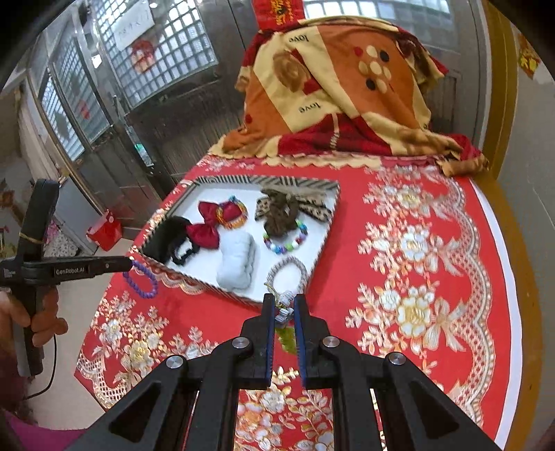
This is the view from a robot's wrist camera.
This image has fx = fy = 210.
Question: Pixel <103, 248> and pixel <225, 410>: which one is nearer to the camera?
Answer: Pixel <225, 410> is in front.

Question: Is it the case that pixel <259, 144> lies farther from the camera than pixel <150, 135>?
Answer: no

Question: What's nearer the camera in this picture, pixel <147, 215> or pixel <398, 285>?
Answer: Pixel <398, 285> is nearer.

Question: What's the camera depth reading for pixel <286, 133>?
Answer: Roughly 514 mm from the viewpoint.

Question: Find the real distance, not the image one, between pixel <103, 248> and pixel <147, 215>.
Answer: About 1034 mm apart.

